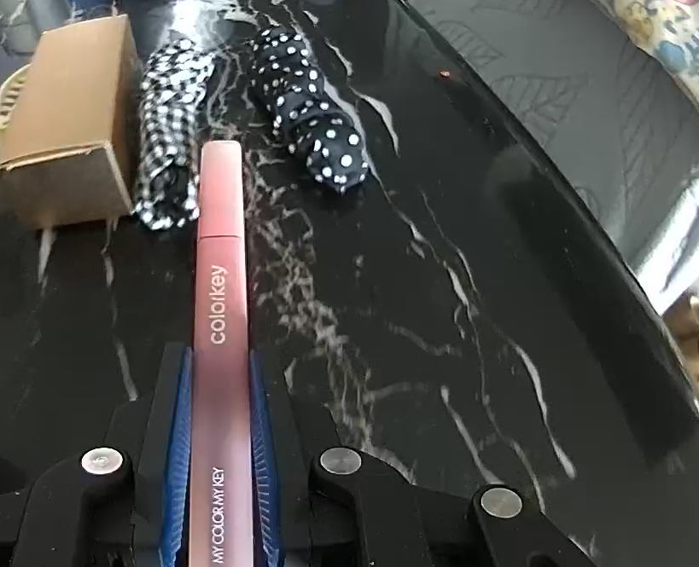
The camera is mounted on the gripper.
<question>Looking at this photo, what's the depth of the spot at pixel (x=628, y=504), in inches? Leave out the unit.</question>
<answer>5.5</answer>
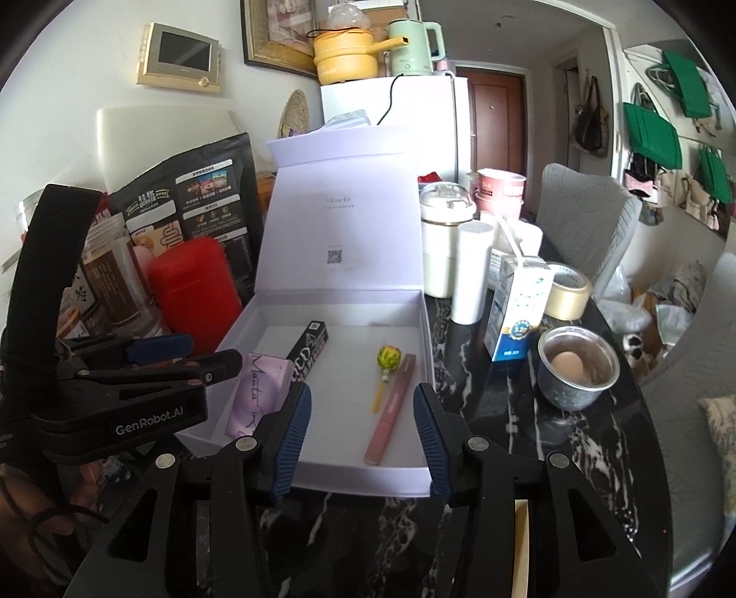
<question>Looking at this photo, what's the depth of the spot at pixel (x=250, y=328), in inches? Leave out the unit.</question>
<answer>13.7</answer>
